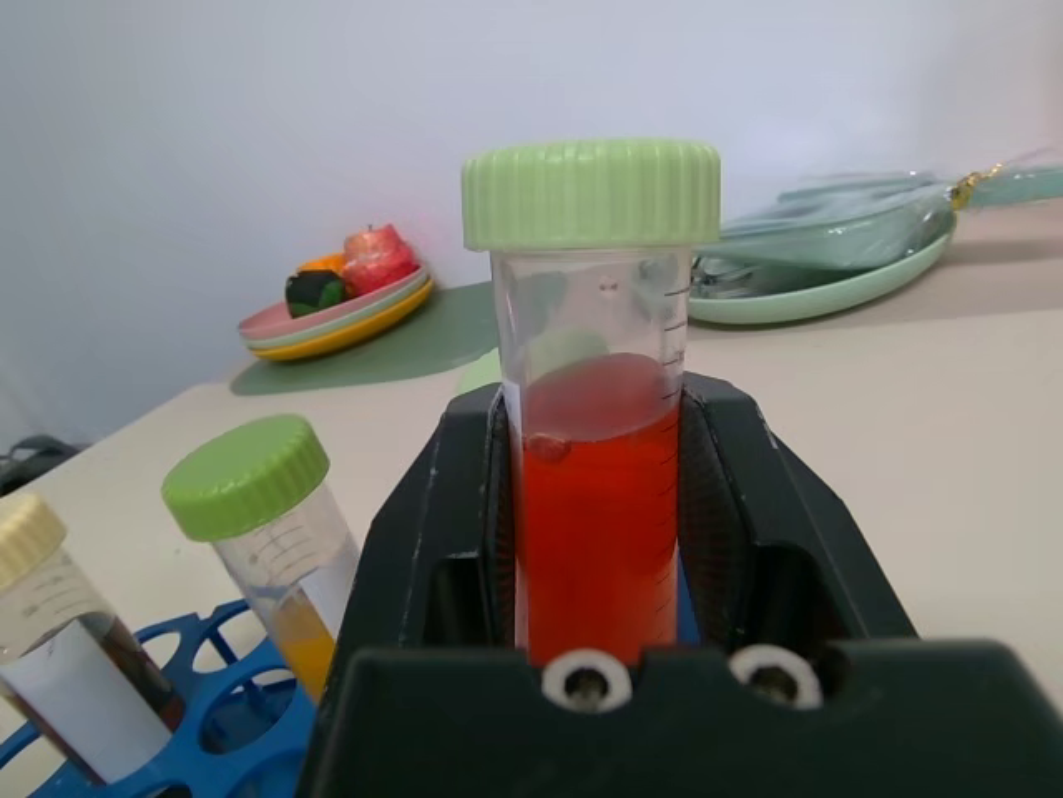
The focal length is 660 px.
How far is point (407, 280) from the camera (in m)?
0.655
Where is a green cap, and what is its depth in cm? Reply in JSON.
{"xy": [244, 477], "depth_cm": 13.2}
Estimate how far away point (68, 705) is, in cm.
15.5
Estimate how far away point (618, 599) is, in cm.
9.1
